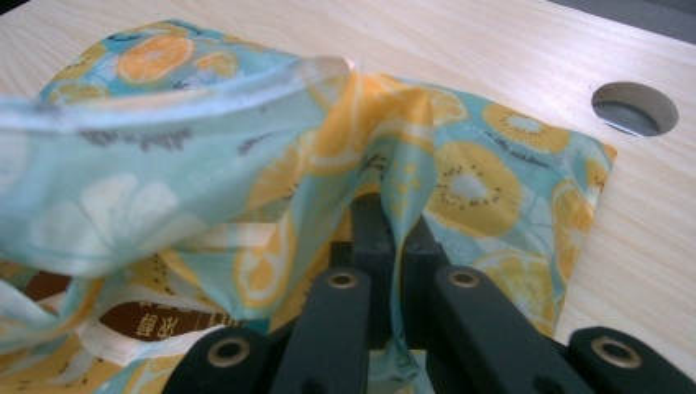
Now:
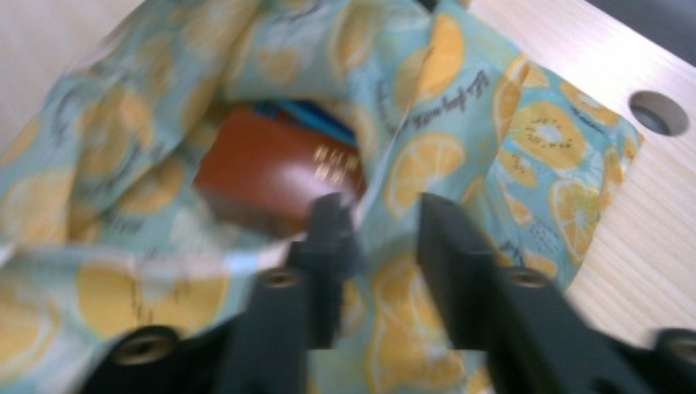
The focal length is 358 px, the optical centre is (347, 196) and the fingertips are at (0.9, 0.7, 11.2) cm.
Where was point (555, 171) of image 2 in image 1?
[479, 243]
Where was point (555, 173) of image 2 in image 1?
[479, 246]
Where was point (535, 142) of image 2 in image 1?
[451, 203]
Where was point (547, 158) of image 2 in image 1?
[468, 224]
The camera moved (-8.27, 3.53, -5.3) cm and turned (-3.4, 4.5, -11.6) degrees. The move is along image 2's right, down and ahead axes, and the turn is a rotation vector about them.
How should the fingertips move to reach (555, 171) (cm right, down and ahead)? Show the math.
Same point in image 1: (479, 243)
Lens distortion: small
Without the rotation = (479, 243) rotated by (3.4, -4.5, 11.6) degrees = (438, 243)
Parallax in x = 438 - 555 = -117 px
Pixels from centre = 438 - 347 = 91 px
Depth = (focal length * move right - pixels from centre * move ahead) / parallax = (358 * (-8.27) - 91 * (-5.3)) / (-117) = (-2960.66 - (-482.3)) / (-117) = -2478.36 / (-117) = 21.2 cm
Right of the camera = (x - centre x) * depth / focal length = (555 - 347) * 21.2 / 358 = 12.3 cm
Down from the camera = (y - centre y) * depth / focal length = (171 - 196) * 21.2 / 358 = -1.5 cm
From the fingertips = (right, down, depth) - fingertips = (12.3, -1.5, 21.2) - (0.9, 0.7, 11.2) = (11.4, -2.2, 10.0) cm
Would the fingertips close on that exact spot? no
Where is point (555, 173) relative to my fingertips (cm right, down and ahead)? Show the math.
Same point in image 1: (479, 246)
Lens distortion: small
Without the rotation = (479, 246) rotated by (3.4, -4.5, 11.6) degrees = (437, 246)
Parallax in x = 437 - 555 = -118 px
Pixels from centre = 437 - 347 = 90 px
Depth = (focal length * move right - pixels from centre * move ahead) / parallax = (358 * (-8.27) - 90 * (-5.3)) / (-118) = (-2960.66 - (-477)) / (-118) = -2483.66 / (-118) = 21.0 cm
Right of the camera = (x - centre x) * depth / focal length = (555 - 347) * 21.0 / 358 = 12.2 cm
Down from the camera = (y - centre y) * depth / focal length = (173 - 196) * 21.0 / 358 = -1.3 cm
From the fingertips = (right, down, depth) - fingertips = (12.2, -1.3, 21.0) - (0.9, 0.7, 11.2) = (11.3, -2.0, 9.8) cm
Would the fingertips close on that exact spot? no
